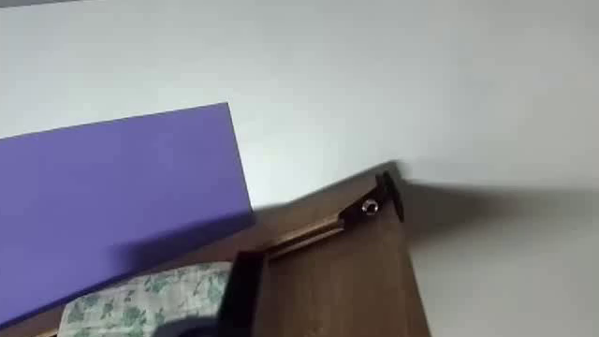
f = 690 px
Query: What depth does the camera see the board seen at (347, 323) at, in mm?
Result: 437
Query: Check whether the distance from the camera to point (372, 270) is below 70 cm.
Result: yes
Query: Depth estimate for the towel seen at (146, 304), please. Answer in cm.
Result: 49.6
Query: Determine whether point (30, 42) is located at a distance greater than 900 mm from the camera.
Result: no
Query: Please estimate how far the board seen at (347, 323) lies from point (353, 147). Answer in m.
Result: 0.156
